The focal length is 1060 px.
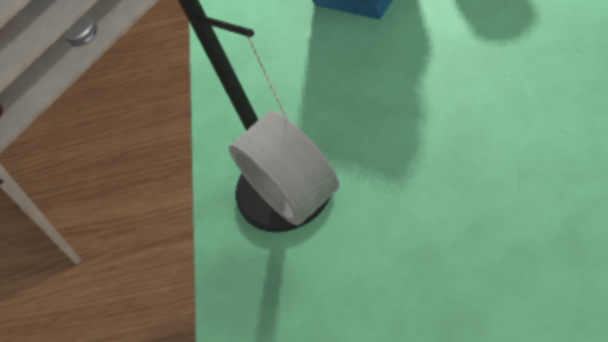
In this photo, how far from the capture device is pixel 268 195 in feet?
3.203

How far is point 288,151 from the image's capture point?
90.1 cm

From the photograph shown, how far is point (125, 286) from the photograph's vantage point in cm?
213.3

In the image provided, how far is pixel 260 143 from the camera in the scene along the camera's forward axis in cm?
90.7

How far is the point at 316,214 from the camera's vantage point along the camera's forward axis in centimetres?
109.4

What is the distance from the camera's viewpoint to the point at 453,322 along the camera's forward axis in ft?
3.250
